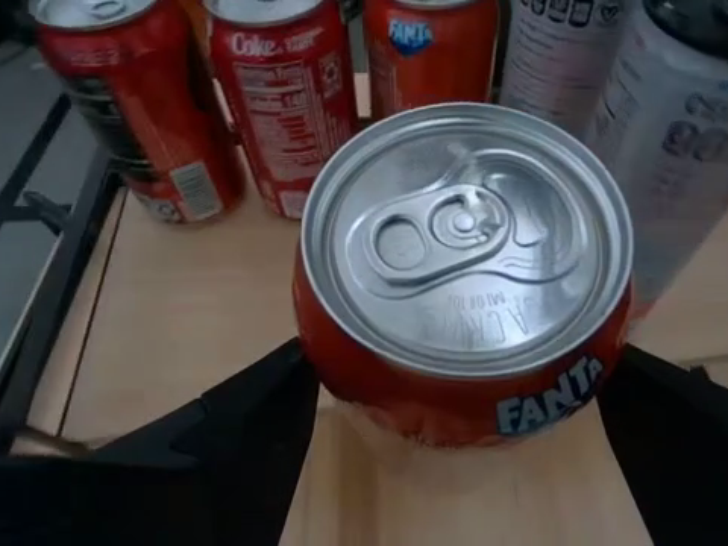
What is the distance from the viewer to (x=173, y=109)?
243 millimetres

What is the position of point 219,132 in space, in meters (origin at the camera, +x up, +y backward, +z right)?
(0.074, -0.268, -0.075)

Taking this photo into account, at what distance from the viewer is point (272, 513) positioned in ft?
0.27

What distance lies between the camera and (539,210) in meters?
0.08

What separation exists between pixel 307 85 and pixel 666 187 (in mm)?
153

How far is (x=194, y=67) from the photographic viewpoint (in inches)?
9.46

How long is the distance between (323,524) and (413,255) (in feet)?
1.02

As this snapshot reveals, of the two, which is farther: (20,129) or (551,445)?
(20,129)

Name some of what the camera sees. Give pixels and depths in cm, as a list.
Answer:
- orange Fanta can (464,264): 7.9 cm

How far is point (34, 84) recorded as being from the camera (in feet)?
7.23

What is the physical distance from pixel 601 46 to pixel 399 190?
0.17 meters

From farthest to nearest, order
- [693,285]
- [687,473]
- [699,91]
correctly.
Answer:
1. [693,285]
2. [699,91]
3. [687,473]

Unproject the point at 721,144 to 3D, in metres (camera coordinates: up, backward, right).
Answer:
(0.039, -0.138, 0.108)

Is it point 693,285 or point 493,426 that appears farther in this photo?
point 693,285

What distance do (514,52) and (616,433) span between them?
0.19 m

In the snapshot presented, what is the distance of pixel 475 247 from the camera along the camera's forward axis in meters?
0.08

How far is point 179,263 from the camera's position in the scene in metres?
0.29

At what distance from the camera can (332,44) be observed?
219mm
